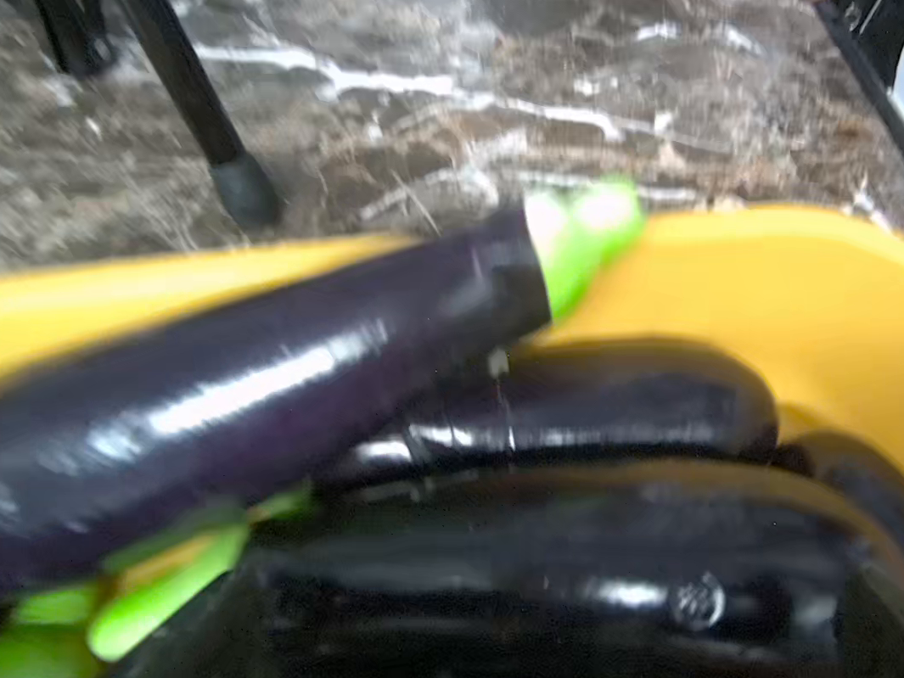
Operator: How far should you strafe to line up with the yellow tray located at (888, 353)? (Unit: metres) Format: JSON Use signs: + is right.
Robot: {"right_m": 0.100}
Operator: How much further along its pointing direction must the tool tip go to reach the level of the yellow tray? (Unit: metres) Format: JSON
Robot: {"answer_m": 0.076}
